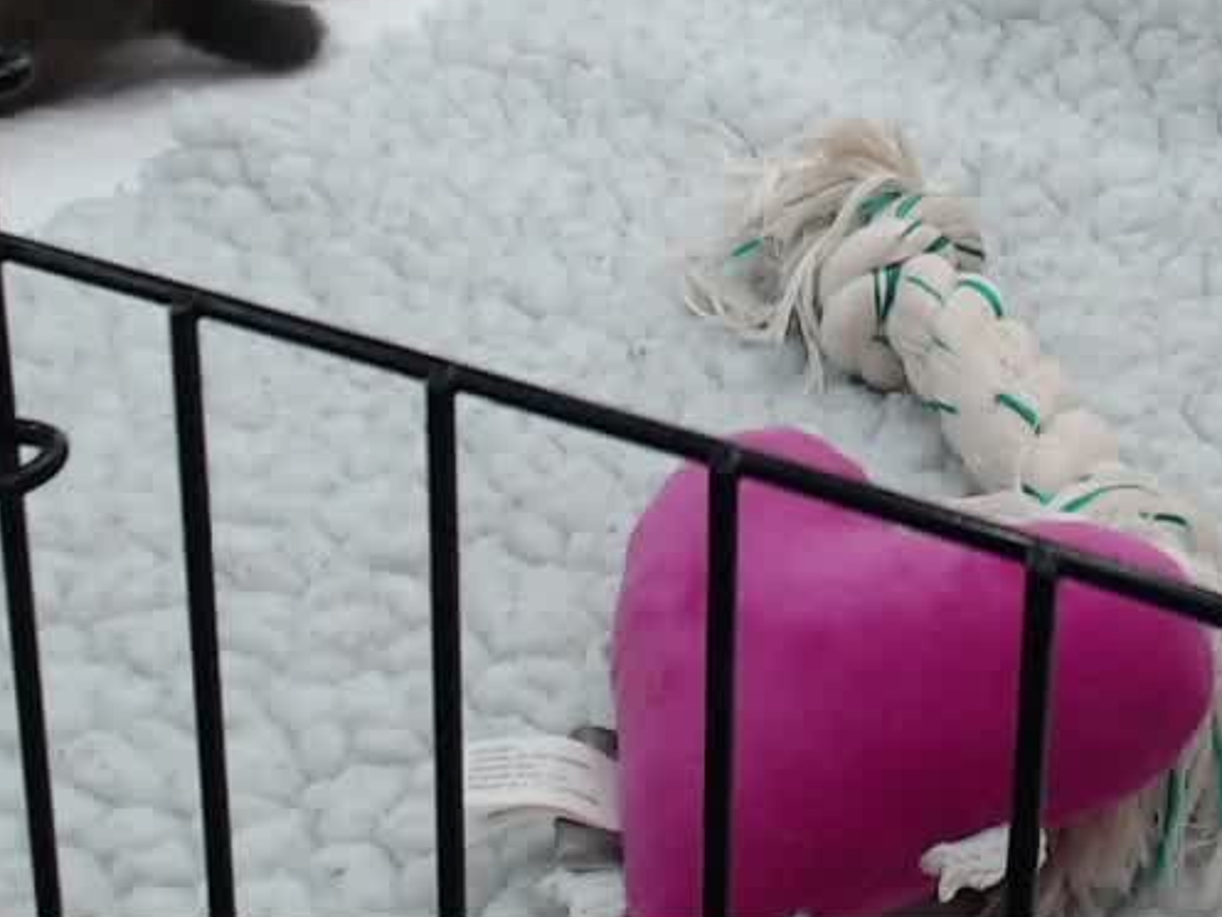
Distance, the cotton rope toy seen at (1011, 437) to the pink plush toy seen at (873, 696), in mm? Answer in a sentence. A straight line from the cotton rope toy seen at (1011, 437) to the pink plush toy seen at (873, 696) would be 160mm long.
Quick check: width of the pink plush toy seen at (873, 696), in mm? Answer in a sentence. The estimated width of the pink plush toy seen at (873, 696) is 111mm.
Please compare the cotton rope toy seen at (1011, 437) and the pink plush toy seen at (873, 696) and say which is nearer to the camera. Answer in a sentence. Comparing how far the cotton rope toy seen at (1011, 437) and the pink plush toy seen at (873, 696) are from the camera, the nearer is the pink plush toy.
